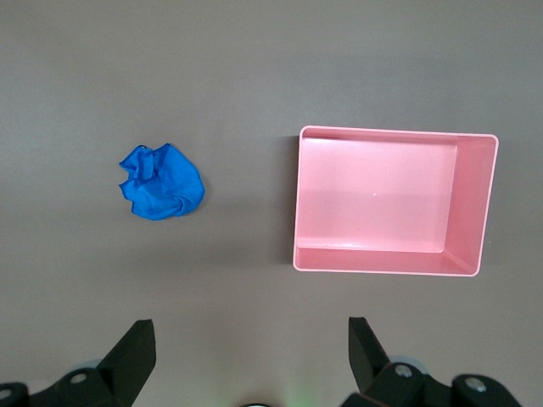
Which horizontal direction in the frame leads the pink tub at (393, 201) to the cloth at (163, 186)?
left
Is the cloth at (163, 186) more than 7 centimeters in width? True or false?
true
